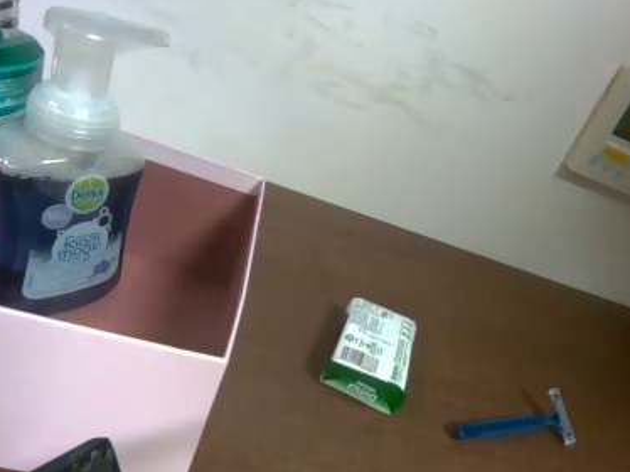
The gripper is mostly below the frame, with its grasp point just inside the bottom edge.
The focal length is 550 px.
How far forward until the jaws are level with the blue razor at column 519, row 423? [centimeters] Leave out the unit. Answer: 25.6
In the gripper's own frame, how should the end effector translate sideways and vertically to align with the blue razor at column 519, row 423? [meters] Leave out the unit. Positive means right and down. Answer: (0.102, 0.207)
